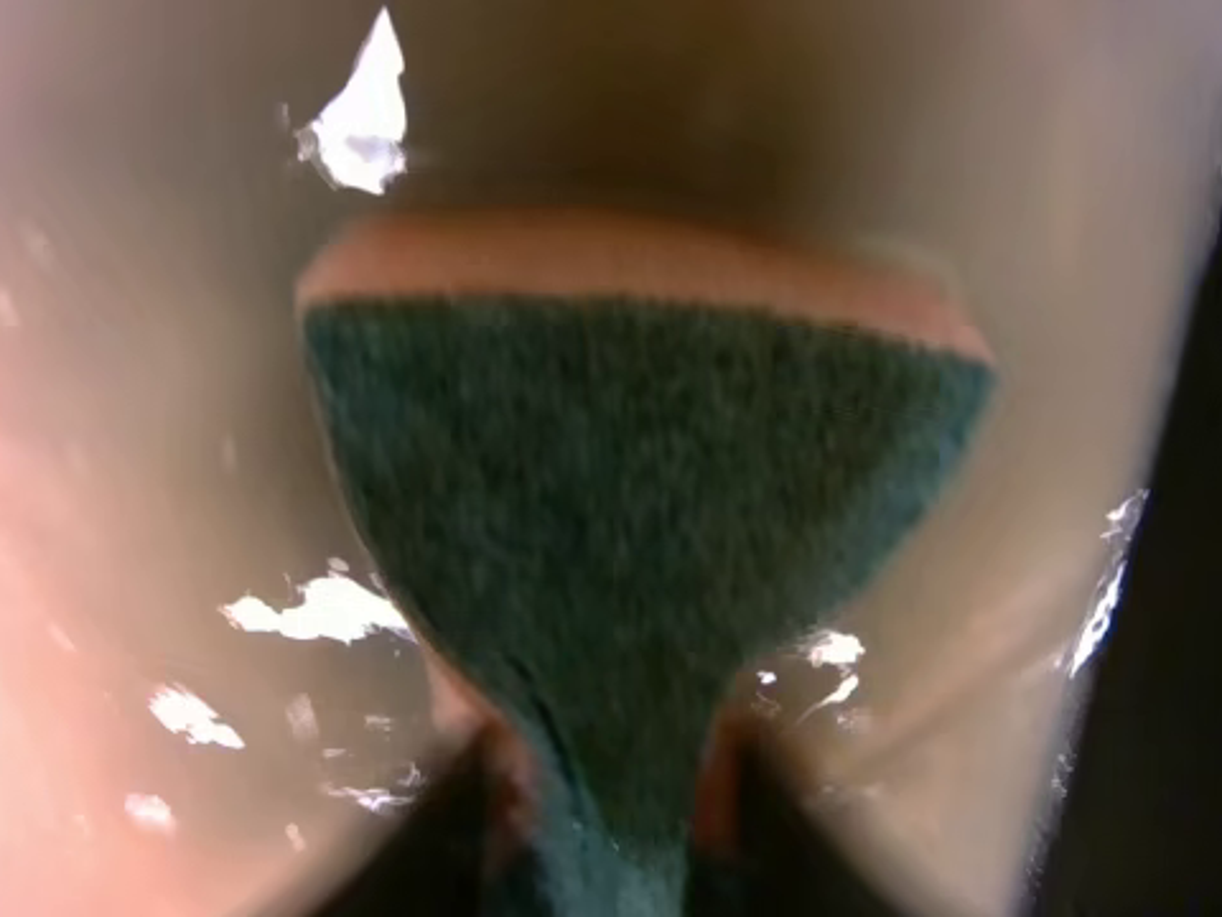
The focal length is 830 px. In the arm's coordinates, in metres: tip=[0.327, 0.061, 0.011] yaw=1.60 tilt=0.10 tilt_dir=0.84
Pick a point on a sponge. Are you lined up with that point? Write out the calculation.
Sponge: pixel (650, 406)
Spot straight below the gripper: (604, 758)
Gap right in the image ≈ 0.004 m
Gap up in the image ≈ 0.046 m
Image right, in the arm's axes = (cos(yaw), sin(yaw)) = (cos(1.60), sin(1.60)) = (-0.029, 1.000)
Image up, in the arm's axes = (-sin(yaw), cos(yaw)) = (-1.000, -0.029)
Move = gap right × image right + gap up × image up = 0.004 × (-0.029, 1.000) + 0.046 × (-1.000, -0.029) = (-0.046, 0.003) m
Target = tip + move = (0.327, 0.061) + (-0.046, 0.003) = (0.281, 0.064) m
Distance to move = √((-0.046)² + 0.003²) = 0.046 m
Lined up (within 0.02 m)? 0.046 ≥ 0.02, so no
